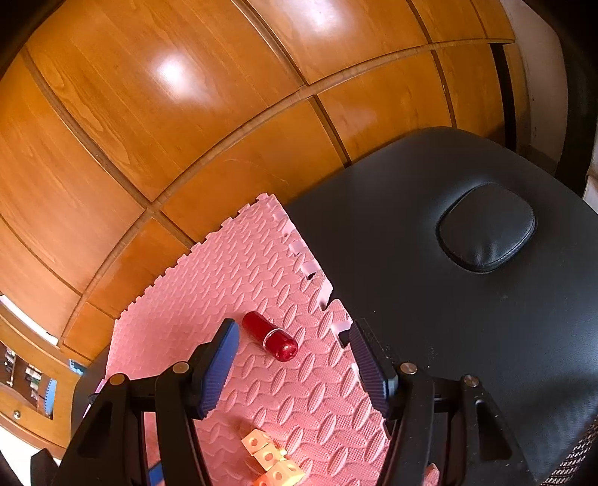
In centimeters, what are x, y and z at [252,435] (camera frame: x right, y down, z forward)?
(-3.6, 14.9, 15.3)

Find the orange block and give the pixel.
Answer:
(271, 462)

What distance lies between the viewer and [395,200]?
0.972ft

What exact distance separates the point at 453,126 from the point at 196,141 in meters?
0.65

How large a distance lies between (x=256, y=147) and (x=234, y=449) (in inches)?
18.14

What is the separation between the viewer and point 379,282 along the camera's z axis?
23.1 cm

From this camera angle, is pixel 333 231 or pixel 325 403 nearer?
pixel 325 403

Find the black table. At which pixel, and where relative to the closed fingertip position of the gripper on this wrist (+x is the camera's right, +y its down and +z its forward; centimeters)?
(430,280), offset (14.0, -1.6, 7.9)

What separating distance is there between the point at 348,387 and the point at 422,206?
241 mm

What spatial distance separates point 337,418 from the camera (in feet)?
0.50

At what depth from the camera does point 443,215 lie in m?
0.24

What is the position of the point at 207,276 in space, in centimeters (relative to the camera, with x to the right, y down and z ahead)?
(-14.8, 2.6, 37.2)

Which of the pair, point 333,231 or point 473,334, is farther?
point 333,231

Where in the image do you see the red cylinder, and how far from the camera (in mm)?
(270, 335), 206 mm

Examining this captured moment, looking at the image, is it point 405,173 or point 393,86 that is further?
point 393,86

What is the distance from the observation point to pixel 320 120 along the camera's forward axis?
387 millimetres

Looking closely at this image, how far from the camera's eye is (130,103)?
254mm

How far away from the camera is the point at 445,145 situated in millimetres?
311

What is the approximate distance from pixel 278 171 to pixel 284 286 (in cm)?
26.5

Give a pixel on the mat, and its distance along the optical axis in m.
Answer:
[232,262], 0.357 m

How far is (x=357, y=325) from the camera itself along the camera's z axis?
10.8 cm

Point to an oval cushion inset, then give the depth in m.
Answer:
[486,234], 0.194 m
